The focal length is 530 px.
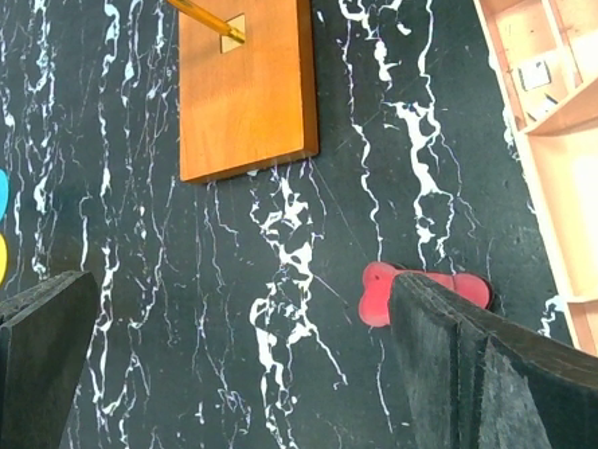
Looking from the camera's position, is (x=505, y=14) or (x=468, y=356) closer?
(x=468, y=356)

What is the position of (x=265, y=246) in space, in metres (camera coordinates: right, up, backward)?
(-0.025, -0.016, -0.385)

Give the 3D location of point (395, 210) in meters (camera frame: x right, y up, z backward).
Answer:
(0.059, 0.009, -0.329)

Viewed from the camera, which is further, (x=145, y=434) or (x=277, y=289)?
(x=145, y=434)

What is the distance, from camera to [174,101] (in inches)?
18.17

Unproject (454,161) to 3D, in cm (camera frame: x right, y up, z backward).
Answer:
(9.0, 3.6, -31.1)

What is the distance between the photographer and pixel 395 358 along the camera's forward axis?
0.319m

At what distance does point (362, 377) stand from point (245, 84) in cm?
22.0

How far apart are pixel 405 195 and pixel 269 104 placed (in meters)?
0.116

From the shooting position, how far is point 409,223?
323mm

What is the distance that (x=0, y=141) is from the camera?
0.654m

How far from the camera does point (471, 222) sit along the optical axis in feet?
0.991

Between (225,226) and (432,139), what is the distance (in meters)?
0.172

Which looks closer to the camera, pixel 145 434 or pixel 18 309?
pixel 18 309

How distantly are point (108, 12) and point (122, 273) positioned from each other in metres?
0.276

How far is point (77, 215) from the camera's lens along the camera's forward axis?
1.747ft

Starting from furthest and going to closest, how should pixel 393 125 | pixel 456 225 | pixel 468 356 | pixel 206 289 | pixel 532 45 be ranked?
pixel 206 289, pixel 393 125, pixel 456 225, pixel 532 45, pixel 468 356

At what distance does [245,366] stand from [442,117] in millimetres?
218

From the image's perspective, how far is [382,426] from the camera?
31.9cm

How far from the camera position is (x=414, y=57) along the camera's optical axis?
0.332 meters

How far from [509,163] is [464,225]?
0.041m

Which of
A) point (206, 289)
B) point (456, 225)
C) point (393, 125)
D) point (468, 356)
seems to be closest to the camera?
point (468, 356)

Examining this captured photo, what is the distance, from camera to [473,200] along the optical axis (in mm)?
302
